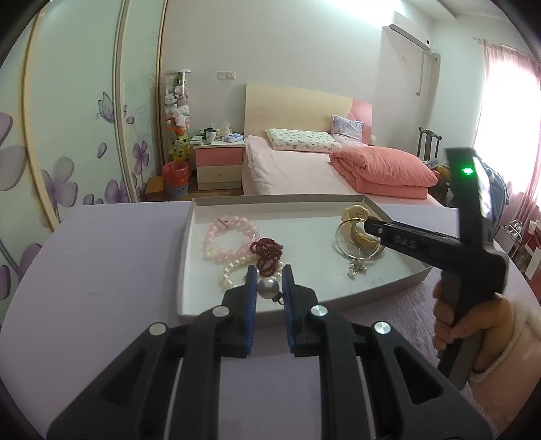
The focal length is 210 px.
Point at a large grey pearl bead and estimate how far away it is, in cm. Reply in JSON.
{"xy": [269, 288], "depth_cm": 11.1}
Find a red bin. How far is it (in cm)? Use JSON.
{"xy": [176, 178], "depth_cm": 164.5}
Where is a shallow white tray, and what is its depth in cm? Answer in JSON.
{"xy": [304, 217], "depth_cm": 35.3}
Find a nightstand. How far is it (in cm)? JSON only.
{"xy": [220, 162], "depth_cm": 180.8}
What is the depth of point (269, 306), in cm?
20.8
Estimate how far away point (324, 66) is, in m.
1.704
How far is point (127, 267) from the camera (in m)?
0.225
